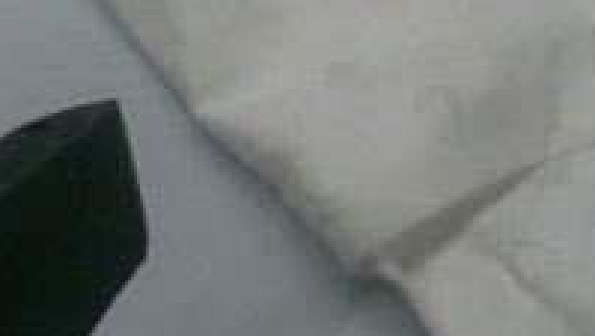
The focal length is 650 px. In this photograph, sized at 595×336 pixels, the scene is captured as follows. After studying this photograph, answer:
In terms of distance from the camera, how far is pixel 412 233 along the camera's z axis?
0.15 meters

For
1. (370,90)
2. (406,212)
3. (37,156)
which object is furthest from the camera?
(370,90)

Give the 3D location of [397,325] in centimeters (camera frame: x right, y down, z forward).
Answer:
(2.5, 3.9, 15.8)

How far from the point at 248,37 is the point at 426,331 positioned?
0.307 ft

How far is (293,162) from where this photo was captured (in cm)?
15.5

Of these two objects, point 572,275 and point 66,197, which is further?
point 572,275

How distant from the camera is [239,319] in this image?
6.34 inches

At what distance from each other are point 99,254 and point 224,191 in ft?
0.30

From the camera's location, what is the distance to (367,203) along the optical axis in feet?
0.48

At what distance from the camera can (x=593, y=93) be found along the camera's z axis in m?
0.17

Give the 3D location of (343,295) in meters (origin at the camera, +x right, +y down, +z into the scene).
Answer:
(0.012, 0.032, 0.162)

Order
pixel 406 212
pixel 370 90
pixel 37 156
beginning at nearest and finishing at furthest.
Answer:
1. pixel 37 156
2. pixel 406 212
3. pixel 370 90

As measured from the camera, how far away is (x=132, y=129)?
18.5 cm

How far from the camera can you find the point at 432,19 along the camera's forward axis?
0.617 feet

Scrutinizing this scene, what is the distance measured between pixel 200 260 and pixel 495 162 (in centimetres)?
7.8

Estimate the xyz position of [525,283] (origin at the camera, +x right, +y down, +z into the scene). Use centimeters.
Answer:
(5.7, 2.9, 15.5)

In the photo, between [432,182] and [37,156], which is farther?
[432,182]

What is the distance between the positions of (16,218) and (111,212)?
0.054ft

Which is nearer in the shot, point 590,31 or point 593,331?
point 593,331

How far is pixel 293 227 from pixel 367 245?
0.03m

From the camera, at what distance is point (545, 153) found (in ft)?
0.56

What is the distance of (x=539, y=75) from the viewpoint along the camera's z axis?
0.17m

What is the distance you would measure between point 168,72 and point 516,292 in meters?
0.11
